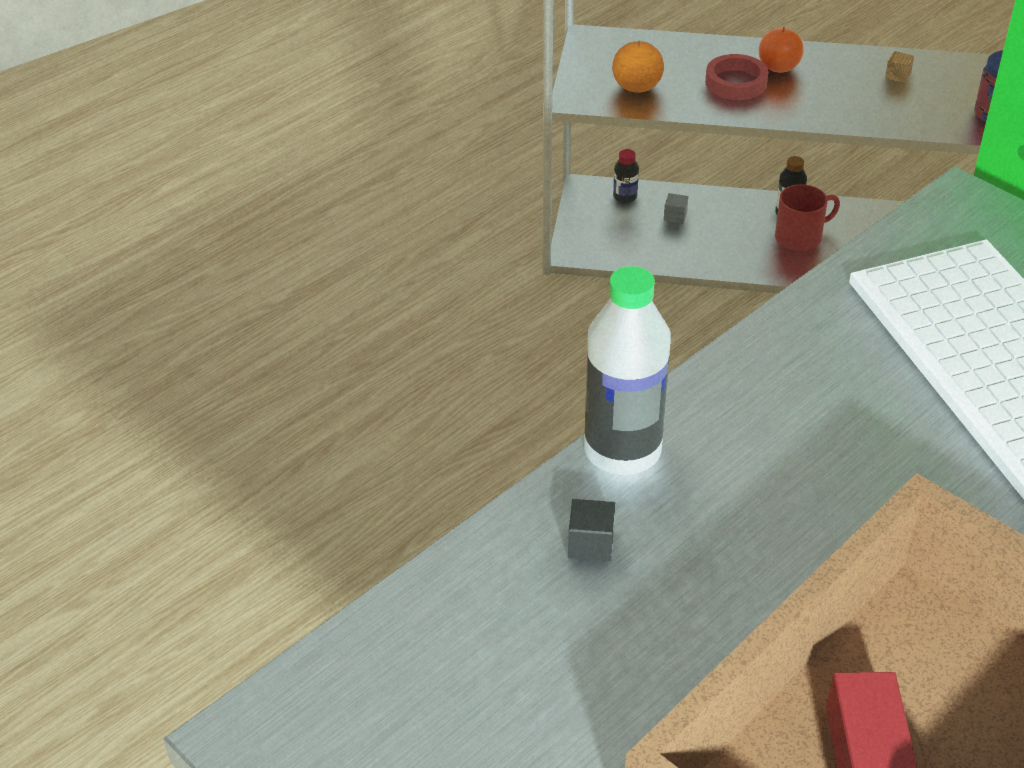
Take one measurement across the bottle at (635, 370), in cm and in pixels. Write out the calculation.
True size: about 5.6 cm
Endpoints: (587, 368), (667, 372)
Size in pixels = sqrt((667 - 587)^2 + (372 - 368)^2) = 80 px
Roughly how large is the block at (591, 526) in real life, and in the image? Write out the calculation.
True size: about 4.1 cm
Endpoints: (589, 559), (593, 500)
Size in pixels = sqrt((593 - 589)^2 + (559 - 500)^2) = 59 px
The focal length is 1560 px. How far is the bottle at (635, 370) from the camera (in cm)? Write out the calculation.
Distance = focal length * true size / size in pixels = 1560 * 5.6 / 80 = 109.2 cm
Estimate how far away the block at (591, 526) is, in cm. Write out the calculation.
Distance = focal length * true size / size in pixels = 1560 * 4.1 / 59 = 108.4 cm
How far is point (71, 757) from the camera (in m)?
2.027
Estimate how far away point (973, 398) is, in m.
1.178
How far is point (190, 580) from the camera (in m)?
2.240
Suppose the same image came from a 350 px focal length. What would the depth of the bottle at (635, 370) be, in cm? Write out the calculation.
Distance = focal length * true size / size in pixels = 350 * 5.6 / 80 = 24.5 cm
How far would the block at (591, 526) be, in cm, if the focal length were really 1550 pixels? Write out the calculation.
Distance = focal length * true size / size in pixels = 1550 * 4.1 / 59 = 107.7 cm
